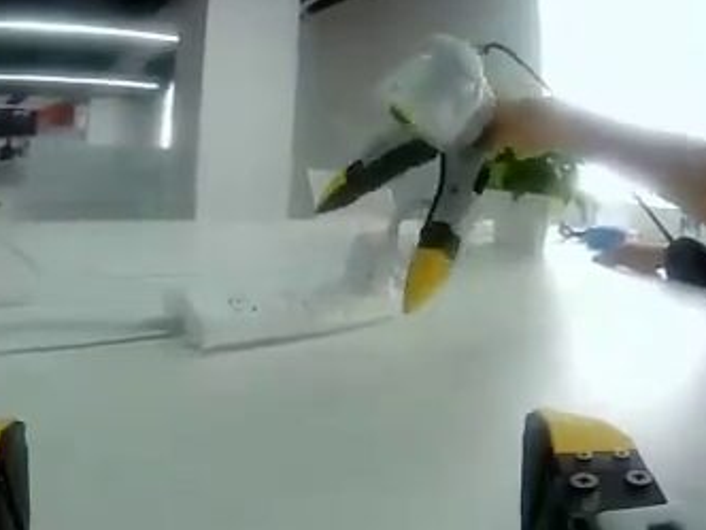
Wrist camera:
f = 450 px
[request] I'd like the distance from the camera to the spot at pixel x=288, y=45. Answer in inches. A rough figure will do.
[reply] 112 in
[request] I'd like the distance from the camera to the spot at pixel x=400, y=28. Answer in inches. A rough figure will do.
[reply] 99 in
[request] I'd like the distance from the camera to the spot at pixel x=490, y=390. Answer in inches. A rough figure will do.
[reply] 11 in
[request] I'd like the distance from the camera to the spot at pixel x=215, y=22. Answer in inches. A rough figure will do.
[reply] 101 in
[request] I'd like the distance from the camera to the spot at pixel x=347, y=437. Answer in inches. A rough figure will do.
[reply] 9 in
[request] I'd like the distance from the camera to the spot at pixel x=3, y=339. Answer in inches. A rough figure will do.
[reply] 9 in
